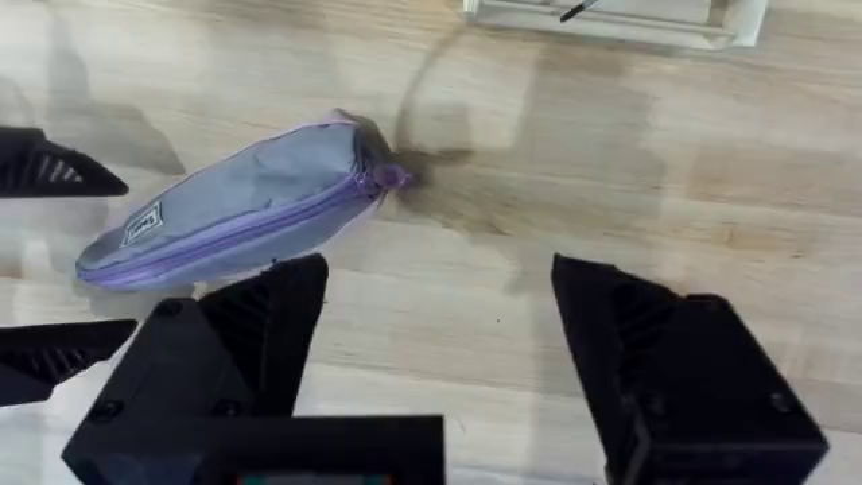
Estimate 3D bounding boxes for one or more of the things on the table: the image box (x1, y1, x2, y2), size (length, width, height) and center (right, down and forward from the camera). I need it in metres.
- gray pencil case: [77, 113, 409, 290]; [0.223, 0.076, 0.082]; [-0.133, -0.022, 0.358] m

